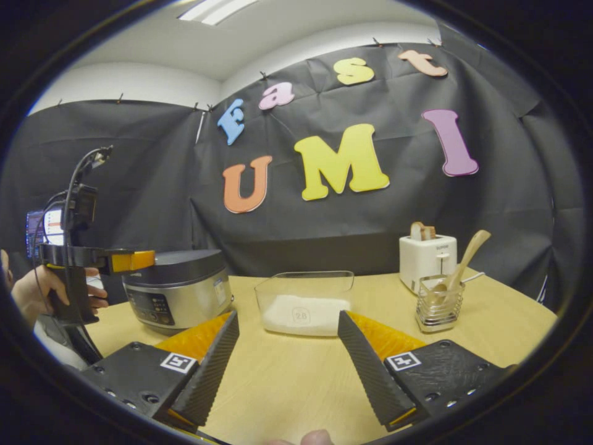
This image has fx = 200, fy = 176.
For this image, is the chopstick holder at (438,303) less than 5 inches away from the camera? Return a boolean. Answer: False
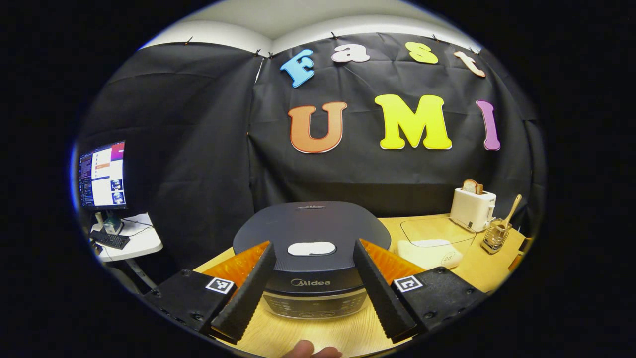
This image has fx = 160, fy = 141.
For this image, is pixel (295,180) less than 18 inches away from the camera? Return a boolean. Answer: False
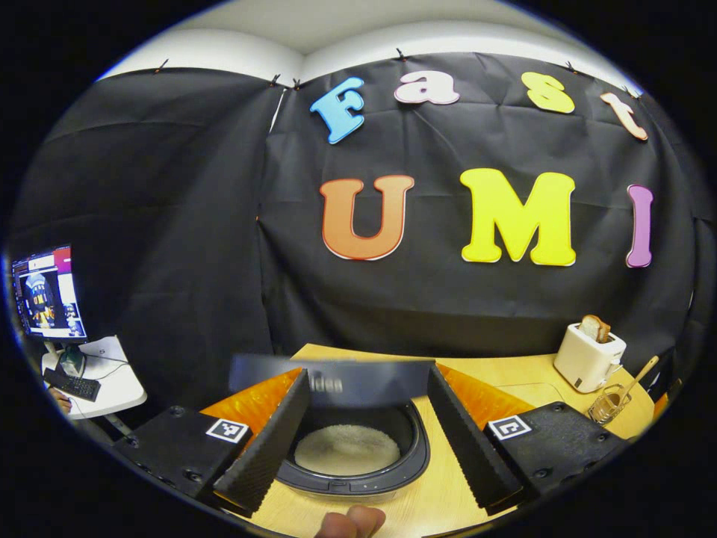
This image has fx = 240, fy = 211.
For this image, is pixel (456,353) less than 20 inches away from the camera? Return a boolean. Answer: False
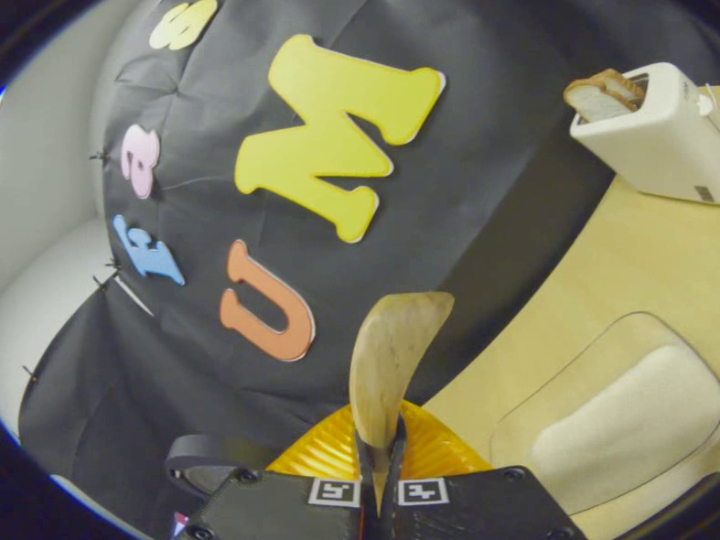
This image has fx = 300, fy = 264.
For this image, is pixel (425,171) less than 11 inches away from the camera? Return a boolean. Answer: False
